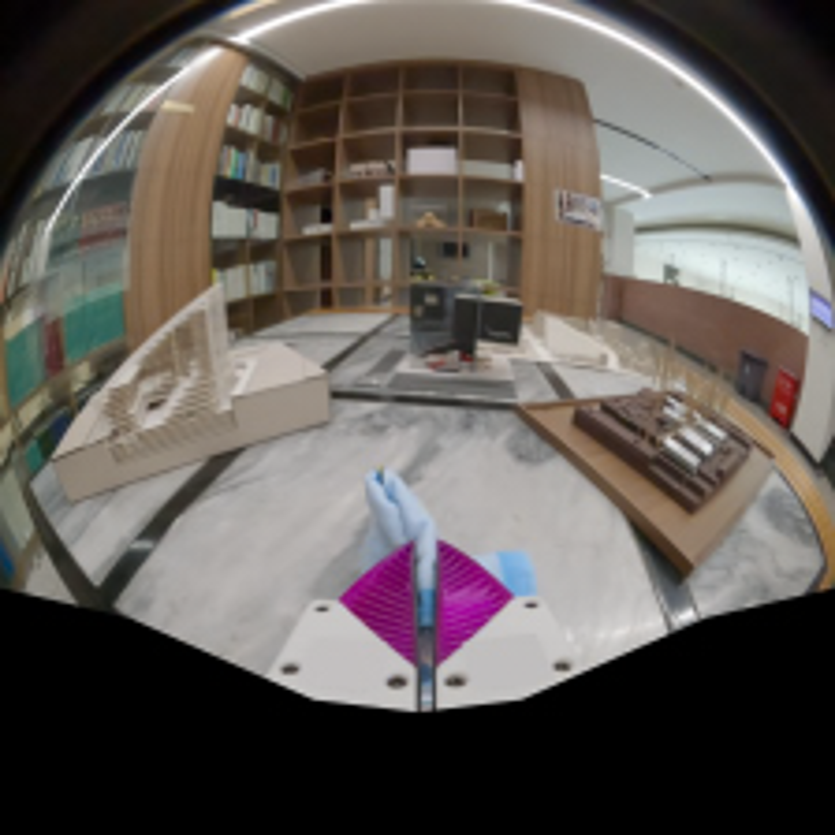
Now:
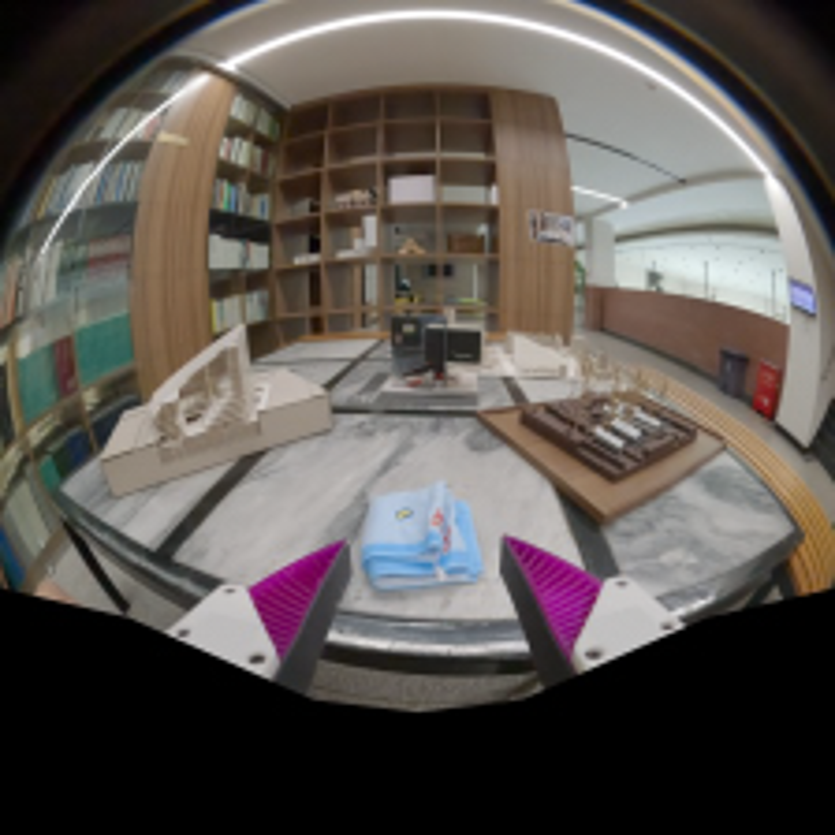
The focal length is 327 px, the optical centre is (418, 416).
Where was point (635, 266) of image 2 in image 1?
[654, 258]
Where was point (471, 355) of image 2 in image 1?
[508, 334]
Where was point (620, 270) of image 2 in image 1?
[639, 261]
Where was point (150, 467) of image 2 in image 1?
[105, 468]
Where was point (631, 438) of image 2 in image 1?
[703, 453]
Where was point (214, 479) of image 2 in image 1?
[174, 487]
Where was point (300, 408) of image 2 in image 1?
[288, 393]
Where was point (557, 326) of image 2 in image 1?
[582, 311]
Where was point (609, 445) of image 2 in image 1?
[683, 463]
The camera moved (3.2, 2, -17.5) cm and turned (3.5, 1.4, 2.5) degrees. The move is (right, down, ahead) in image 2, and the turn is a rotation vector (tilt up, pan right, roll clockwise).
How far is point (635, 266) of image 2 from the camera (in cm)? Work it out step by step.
In image 1: (654, 258)
Lens distortion: too large to triangulate
Depth: about 555.6 cm
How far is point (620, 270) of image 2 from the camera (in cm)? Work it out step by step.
In image 1: (639, 261)
Lens distortion: too large to triangulate
Depth: about 605.7 cm
